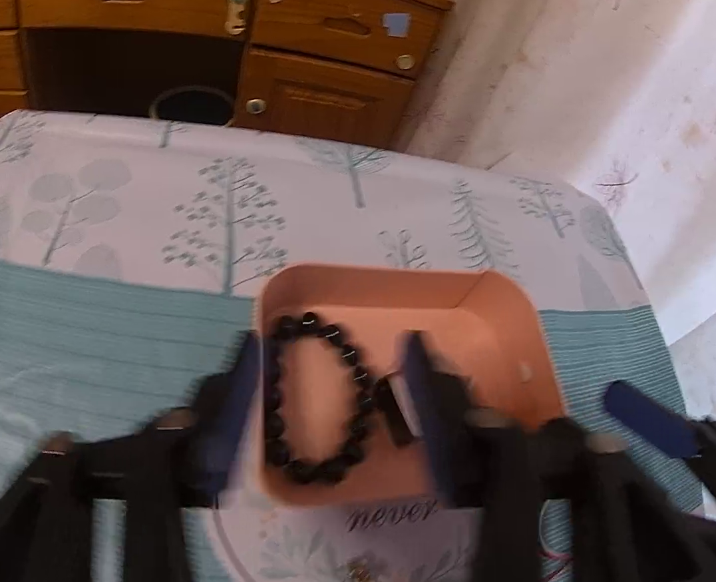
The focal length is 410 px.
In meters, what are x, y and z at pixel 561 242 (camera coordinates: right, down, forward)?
(0.215, -0.045, 0.391)

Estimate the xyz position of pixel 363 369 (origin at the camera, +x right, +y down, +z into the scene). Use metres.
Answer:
(0.004, 0.047, 0.242)

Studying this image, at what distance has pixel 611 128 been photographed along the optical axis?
43.9cm

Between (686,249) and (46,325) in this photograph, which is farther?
(686,249)

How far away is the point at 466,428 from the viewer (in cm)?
9.1

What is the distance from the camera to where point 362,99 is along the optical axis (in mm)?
760

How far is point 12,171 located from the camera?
0.232 meters

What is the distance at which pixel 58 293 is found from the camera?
208 mm

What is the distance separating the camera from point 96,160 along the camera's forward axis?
0.873 feet

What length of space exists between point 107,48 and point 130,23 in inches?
4.22

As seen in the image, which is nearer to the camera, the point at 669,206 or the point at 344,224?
the point at 344,224

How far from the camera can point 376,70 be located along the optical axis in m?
0.709

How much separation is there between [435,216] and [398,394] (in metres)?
0.182

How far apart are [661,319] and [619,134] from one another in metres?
0.245

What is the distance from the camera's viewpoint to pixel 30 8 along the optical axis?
1.457ft

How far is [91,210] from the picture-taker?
0.801 feet

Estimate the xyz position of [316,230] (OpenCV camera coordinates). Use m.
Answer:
(-0.031, -0.045, 0.300)

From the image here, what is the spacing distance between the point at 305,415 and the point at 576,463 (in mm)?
170

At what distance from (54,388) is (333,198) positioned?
0.811ft

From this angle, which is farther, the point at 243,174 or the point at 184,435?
the point at 243,174

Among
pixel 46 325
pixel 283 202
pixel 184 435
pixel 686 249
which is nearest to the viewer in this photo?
pixel 184 435

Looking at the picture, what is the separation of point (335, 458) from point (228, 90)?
747 millimetres

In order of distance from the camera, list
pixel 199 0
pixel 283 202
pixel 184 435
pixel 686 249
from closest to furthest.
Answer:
pixel 184 435
pixel 283 202
pixel 686 249
pixel 199 0
